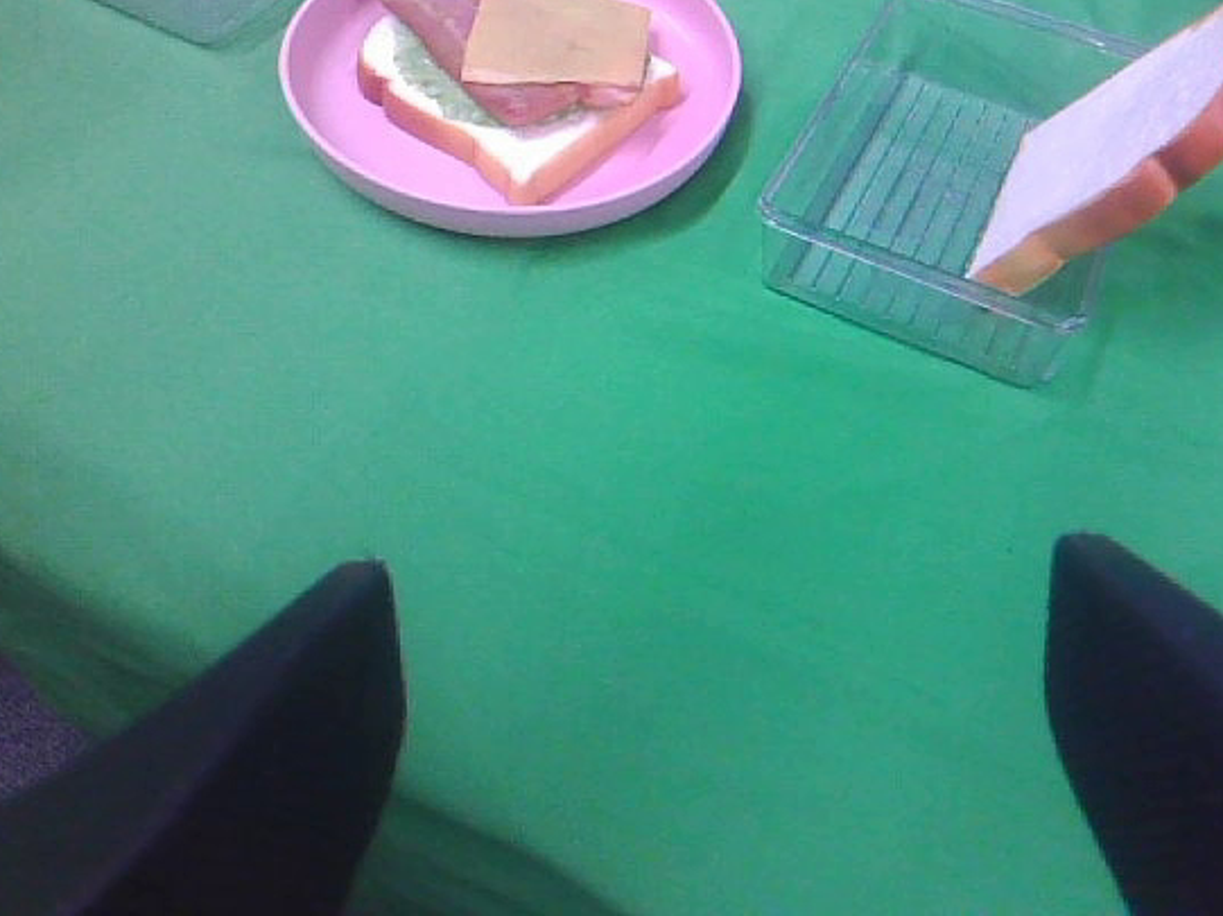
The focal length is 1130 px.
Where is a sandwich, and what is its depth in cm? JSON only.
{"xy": [523, 78], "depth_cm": 49.7}
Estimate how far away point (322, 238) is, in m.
0.47
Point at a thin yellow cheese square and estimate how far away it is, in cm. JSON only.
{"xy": [539, 32], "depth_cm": 51.9}
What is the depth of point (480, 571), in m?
0.38
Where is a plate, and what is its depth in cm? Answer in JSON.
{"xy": [414, 179], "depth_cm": 49.0}
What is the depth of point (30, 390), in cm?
41.3
